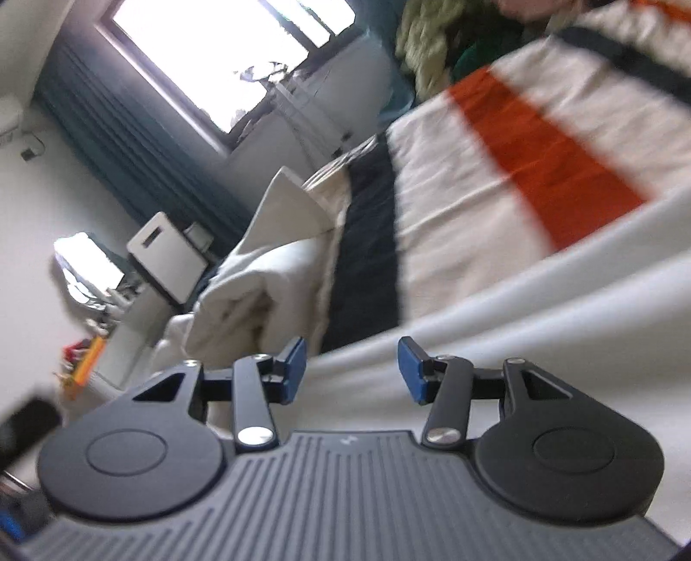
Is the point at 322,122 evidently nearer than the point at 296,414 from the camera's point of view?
No

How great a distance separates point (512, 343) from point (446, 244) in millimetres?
122

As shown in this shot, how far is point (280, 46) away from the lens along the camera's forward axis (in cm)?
139.6

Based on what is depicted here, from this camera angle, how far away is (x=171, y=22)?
123.4 centimetres

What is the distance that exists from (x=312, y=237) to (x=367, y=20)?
4.113 ft

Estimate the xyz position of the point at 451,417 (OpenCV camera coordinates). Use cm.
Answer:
(2.2, 3.3, 6.3)

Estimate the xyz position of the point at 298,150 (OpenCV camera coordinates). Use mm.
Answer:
(-285, -625, 1601)

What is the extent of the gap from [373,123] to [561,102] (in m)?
1.303

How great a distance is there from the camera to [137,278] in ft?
5.191

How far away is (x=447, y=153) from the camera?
1.162 ft

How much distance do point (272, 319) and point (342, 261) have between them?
11.0cm

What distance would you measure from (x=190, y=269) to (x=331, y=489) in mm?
1490

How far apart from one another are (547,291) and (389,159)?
1.155 feet

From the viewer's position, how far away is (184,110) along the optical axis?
152.3 cm

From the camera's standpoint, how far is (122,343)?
1.021 meters

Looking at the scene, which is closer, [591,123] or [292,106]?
[591,123]

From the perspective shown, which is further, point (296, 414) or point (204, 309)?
point (204, 309)

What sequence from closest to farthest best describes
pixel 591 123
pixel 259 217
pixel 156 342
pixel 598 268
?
pixel 598 268 < pixel 591 123 < pixel 259 217 < pixel 156 342

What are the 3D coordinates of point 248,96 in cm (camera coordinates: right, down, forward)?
(-58.6, -96.9, 155.7)

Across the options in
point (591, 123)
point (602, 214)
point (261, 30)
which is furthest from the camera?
point (261, 30)

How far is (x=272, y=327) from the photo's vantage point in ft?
0.935

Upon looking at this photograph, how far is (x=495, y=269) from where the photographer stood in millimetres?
202

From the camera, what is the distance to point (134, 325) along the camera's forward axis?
1.106m
